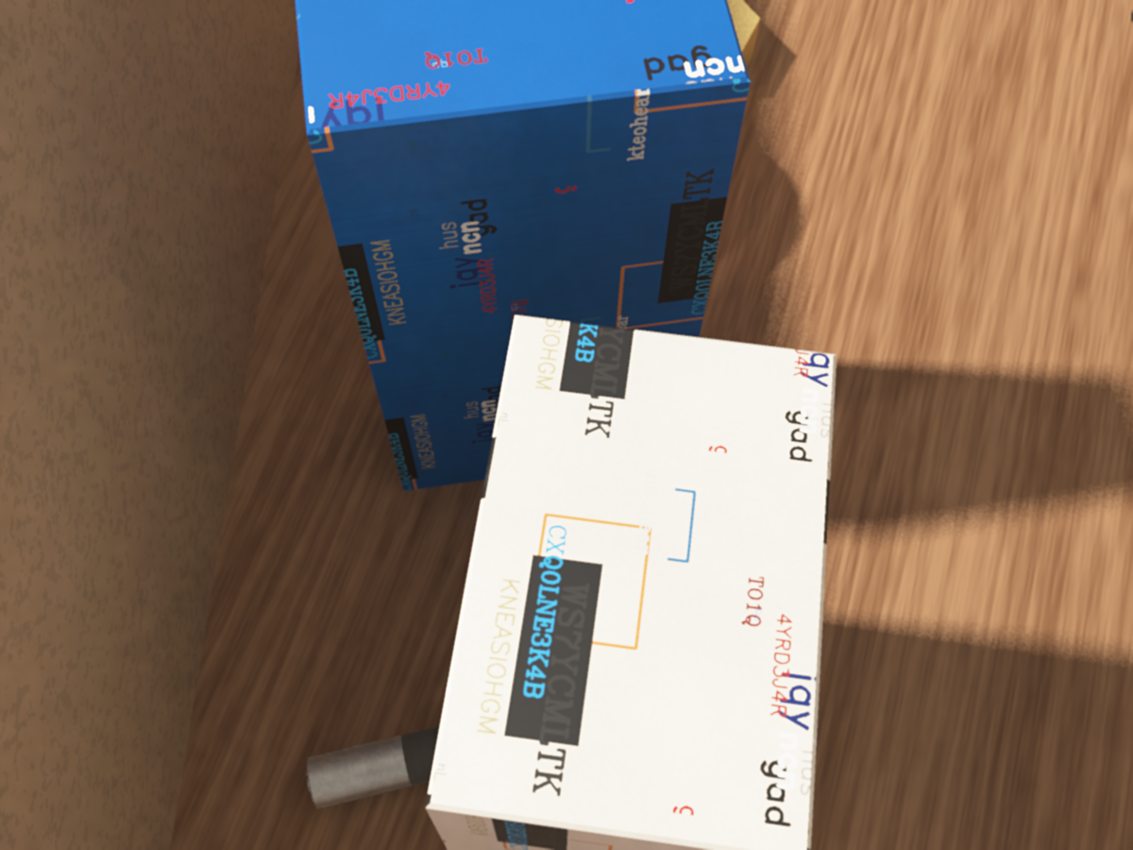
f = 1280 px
> How do the spot at pixel <545, 359> and the battery at <372, 768> compare, which is closer to the camera?
the spot at pixel <545, 359>
> What depth does the camera see the box at <514, 185> at? No need to be exact.
27 centimetres
> Where along the depth axis is the spot at pixel <698, 489>, counting from the camera? No need to be exact.
23 centimetres
> Range to the spot at pixel <1039, 127>? No need to be exact.
47 centimetres
> Is the camera closer to the spot at pixel <151, 307> than to the spot at pixel <872, 176>?
yes
> what is distance of the spot at pixel <833, 806> to the camera
No need to be exact.
37 centimetres
